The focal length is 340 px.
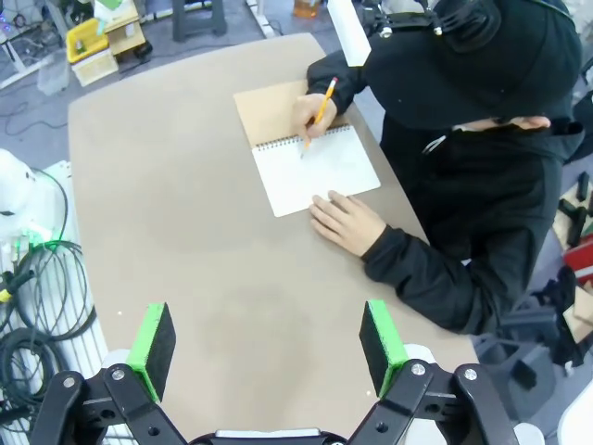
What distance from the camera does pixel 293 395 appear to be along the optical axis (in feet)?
1.597

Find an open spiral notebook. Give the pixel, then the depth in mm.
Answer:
[301, 153], 612 mm

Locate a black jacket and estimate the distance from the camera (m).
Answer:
[463,233], 0.569 m

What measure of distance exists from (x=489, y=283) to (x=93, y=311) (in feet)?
2.494

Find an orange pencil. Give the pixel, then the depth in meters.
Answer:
(324,104), 0.563 meters

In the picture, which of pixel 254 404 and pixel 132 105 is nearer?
pixel 254 404

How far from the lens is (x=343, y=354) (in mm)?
515

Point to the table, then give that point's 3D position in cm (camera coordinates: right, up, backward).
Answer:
[186, 233], at (-18.5, -0.5, -54.6)

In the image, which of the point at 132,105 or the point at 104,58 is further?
the point at 104,58

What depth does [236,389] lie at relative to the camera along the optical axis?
0.479 meters

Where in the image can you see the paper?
(320, 171)

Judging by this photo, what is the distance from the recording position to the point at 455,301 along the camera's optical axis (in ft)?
1.669

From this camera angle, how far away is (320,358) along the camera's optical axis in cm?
50.9

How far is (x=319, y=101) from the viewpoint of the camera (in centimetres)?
56.8

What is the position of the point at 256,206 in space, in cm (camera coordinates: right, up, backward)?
(-7.0, 4.1, -57.4)

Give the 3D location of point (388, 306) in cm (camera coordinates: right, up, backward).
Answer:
(15.5, -12.9, -54.8)

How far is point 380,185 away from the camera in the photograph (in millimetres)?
616

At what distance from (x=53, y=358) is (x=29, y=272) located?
194 millimetres

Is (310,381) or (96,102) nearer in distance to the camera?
(310,381)

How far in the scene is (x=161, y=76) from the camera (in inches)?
25.19

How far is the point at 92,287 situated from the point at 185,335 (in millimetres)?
186

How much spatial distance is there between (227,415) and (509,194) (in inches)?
22.48
